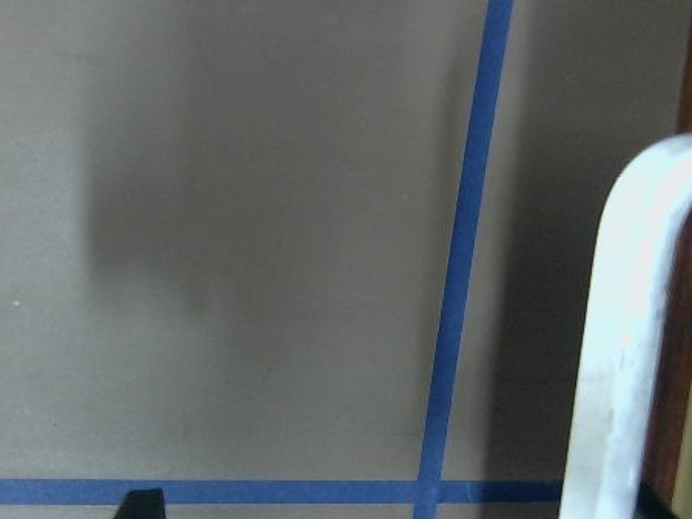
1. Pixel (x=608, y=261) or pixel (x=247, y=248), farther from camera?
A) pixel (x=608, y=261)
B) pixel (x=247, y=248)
B
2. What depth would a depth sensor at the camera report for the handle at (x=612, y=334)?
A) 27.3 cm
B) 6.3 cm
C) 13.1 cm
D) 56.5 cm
C
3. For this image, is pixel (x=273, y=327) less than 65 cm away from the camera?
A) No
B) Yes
B
